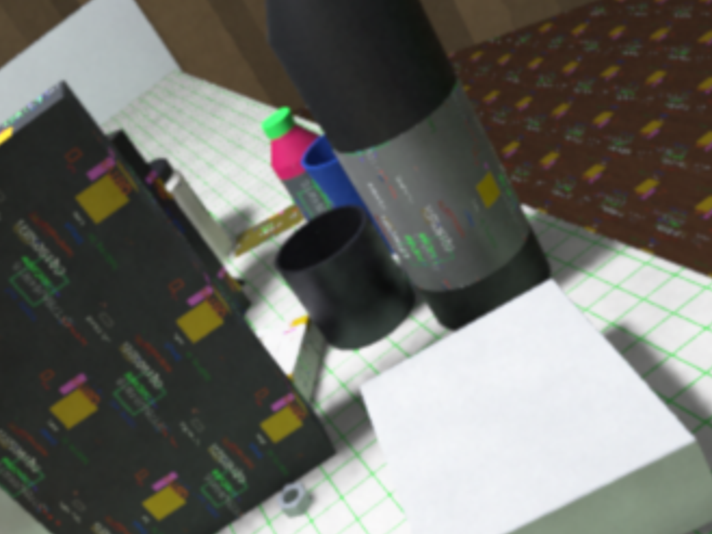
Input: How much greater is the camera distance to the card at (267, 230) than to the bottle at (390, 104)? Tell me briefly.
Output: 40.0 cm, approximately.
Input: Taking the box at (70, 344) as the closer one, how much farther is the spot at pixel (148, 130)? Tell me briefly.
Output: Just about 107.0 cm.
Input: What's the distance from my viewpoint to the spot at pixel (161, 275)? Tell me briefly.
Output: Roughly 45.6 cm from the viewpoint.
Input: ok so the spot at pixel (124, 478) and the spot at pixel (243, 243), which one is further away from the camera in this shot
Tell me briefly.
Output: That would be the spot at pixel (243, 243).
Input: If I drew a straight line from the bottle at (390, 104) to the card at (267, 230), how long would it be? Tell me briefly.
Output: It comes to 42.0 cm.
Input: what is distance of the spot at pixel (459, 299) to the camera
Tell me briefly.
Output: About 55.7 cm from the camera.
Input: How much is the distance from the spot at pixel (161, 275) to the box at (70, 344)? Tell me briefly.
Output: Looks like 6.7 cm.
